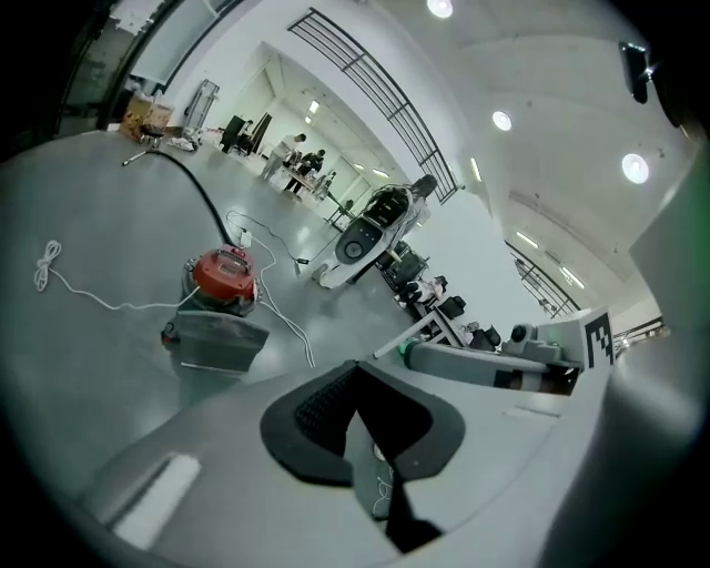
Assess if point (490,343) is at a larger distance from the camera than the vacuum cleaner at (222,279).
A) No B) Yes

B

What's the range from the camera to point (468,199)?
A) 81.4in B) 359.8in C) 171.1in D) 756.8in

C

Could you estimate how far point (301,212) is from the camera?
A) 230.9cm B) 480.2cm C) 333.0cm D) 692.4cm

C

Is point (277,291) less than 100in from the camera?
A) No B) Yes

B

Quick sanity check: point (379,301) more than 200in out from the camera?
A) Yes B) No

B

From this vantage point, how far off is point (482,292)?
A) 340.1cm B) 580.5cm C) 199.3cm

A

